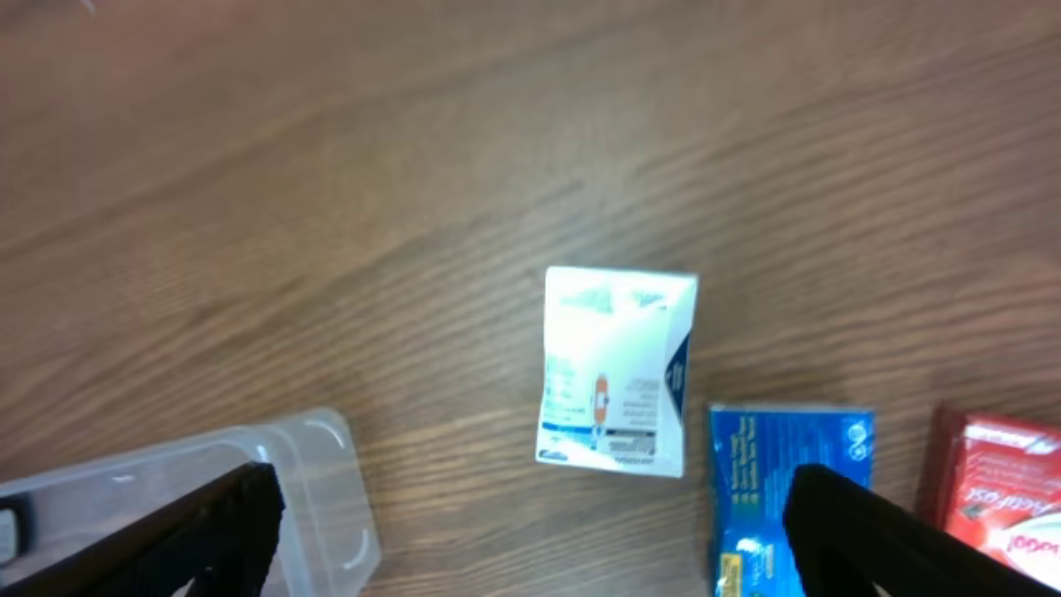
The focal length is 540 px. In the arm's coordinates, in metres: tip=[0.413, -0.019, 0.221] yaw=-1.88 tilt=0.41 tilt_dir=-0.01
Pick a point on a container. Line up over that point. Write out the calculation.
Container: at (93, 496)
Where the gripper would land: (574, 346)
Error right in the picture: about -0.348 m
Error up in the picture: about -0.124 m
Picture right, in the arm's axes = (cos(yaw), sin(yaw)) = (cos(-1.88), sin(-1.88)) = (-0.304, -0.953)
Picture up, in the arm's axes = (-sin(yaw), cos(yaw)) = (0.953, -0.304)
Move = error right * picture right + error up * picture up = -0.348 * (-0.304, -0.953) + (-0.124) * (0.953, -0.304) = (-0.012, 0.369) m
Goal = tip + move = (0.413, -0.019) + (-0.012, 0.369) = (0.401, 0.350) m
Distance to move = sqrt((-0.012)^2 + 0.369^2) = 0.369 m
Already lined up (within 0.02 m)? 0.369 >= 0.02, so no
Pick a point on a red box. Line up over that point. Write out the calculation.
Red box: at (988, 496)
Where the gripper would land: (574, 346)
Error right in the picture: about 0.212 m
Error up in the picture: about -0.074 m
Picture right, in the arm's axes = (cos(yaw), sin(yaw)) = (cos(-1.88), sin(-1.88)) = (-0.304, -0.953)
Picture up, in the arm's axes = (-sin(yaw), cos(yaw)) = (0.953, -0.304)
Move = error right * picture right + error up * picture up = 0.212 * (-0.304, -0.953) + (-0.074) * (0.953, -0.304) = (-0.135, -0.180) m
Goal = tip + move = (0.413, -0.019) + (-0.135, -0.180) = (0.278, -0.199) m
Distance to move = sqrt((-0.135)^2 + (-0.180)^2) = 0.225 m
Already lined up (within 0.02 m)? 0.225 >= 0.02, so no
